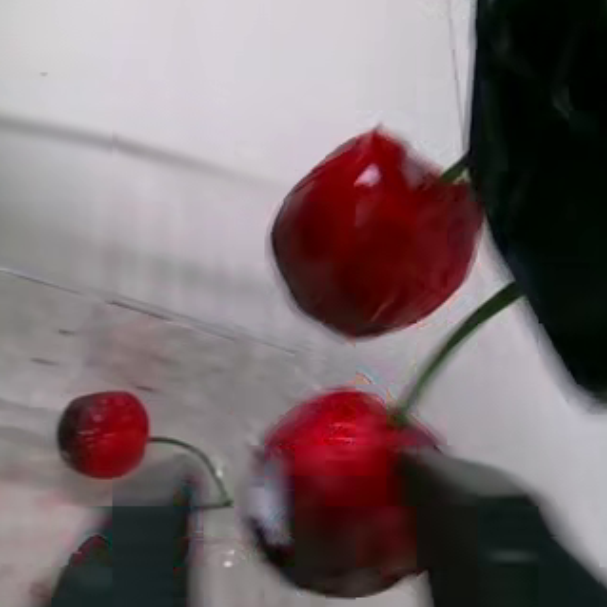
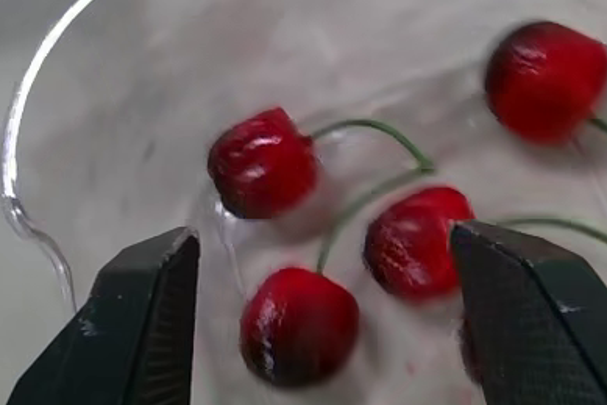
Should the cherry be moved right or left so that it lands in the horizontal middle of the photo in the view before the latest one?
Right
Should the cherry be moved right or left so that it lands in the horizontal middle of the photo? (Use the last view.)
Left
